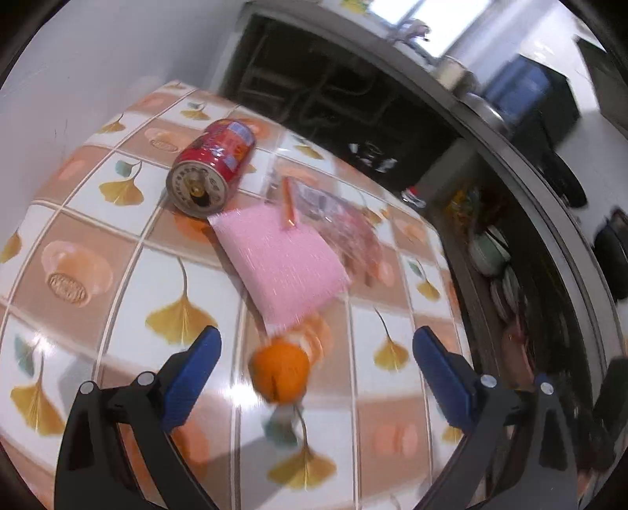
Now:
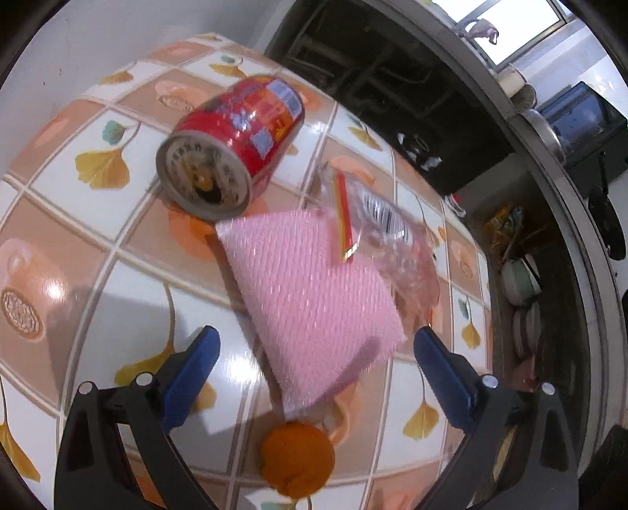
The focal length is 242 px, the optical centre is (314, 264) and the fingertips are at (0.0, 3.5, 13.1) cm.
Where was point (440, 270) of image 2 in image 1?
[383, 239]
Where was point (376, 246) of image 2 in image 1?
[316, 218]
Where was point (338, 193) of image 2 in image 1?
[284, 189]
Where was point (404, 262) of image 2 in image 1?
[338, 227]
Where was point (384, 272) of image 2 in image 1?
[325, 236]
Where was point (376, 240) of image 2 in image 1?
[316, 215]
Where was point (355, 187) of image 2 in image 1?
[296, 183]
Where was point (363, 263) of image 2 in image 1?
[306, 228]
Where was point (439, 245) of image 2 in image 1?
[381, 222]
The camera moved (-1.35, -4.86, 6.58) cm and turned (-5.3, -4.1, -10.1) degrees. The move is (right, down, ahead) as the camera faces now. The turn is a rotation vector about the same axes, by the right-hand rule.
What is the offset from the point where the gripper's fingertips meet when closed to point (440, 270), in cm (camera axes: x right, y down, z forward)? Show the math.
Match in image 1: (383, 239)
Lens distortion: large, but it has little effect on this depth
Without the rotation = (383, 239) rotated by (5.3, 4.1, 10.1) degrees = (408, 230)
Parallax in y = 230 − 270 = -40 px
Pixels from centre = 230 − 264 = -34 px
Depth = (focal length × move down − pixels from centre × move ahead) / parallax = (242 × (-4.86) − (-34) × 6.58) / (-40) = (-1176.12 − (-223.72)) / (-40) = -952.4 / (-40) = 23.8 cm
Right of the camera ≈ 13.7 cm
Down from the camera ≈ 0.7 cm
From the fingertips = (right, down, depth) − fingertips = (13.7, 0.7, 23.8) − (0.0, 3.5, 13.1) = (13.7, -2.8, 10.7) cm
If I closed now, would that point be between the fingertips? no
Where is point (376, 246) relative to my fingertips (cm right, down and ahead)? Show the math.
Match in image 1: (316, 218)
Lens distortion: small
Without the rotation = (316, 218) rotated by (5.3, 4.1, 10.1) degrees = (344, 197)
Parallax in y = 197 − 246 = -49 px
Pixels from centre = 197 − 264 = -67 px
Depth = (focal length × move down − pixels from centre × move ahead) / parallax = (242 × (-4.86) − (-67) × 6.58) / (-49) = (-1176.12 − (-440.86)) / (-49) = -735.26 / (-49) = 15.0 cm
Right of the camera = (x − centre x) × depth / focal length = (376 − 314) × 15.0 / 242 = 3.8 cm
Down from the camera = (y − centre y) × depth / focal length = (246 − 264) × 15.0 / 242 = -1.1 cm
From the fingertips = (right, down, depth) − fingertips = (3.8, -1.1, 15.0) − (0.0, 3.5, 13.1) = (3.8, -4.6, 1.9) cm
If I closed now, would that point be between the fingertips? no
